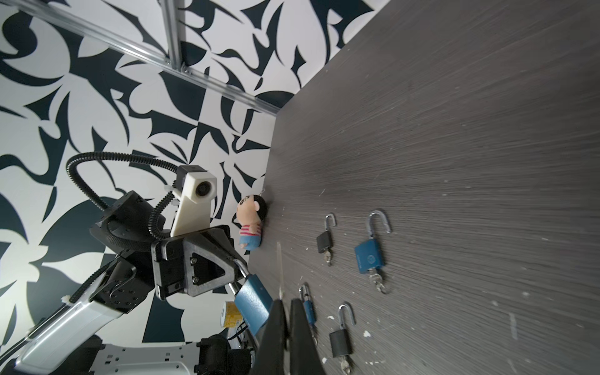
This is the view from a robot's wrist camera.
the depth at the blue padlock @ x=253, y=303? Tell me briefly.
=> That's 19.9 cm.
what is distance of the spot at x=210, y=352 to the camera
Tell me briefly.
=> Somewhere near 49.4 cm.
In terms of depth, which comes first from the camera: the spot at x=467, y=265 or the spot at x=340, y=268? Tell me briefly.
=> That would be the spot at x=467, y=265.
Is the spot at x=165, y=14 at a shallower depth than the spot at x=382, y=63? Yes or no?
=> no
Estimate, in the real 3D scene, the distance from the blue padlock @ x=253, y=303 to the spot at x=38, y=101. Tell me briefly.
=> They're about 90.4 cm apart.
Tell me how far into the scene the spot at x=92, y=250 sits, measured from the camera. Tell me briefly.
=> Approximately 66.5 cm.
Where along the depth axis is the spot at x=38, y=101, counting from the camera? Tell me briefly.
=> 63.0 cm.
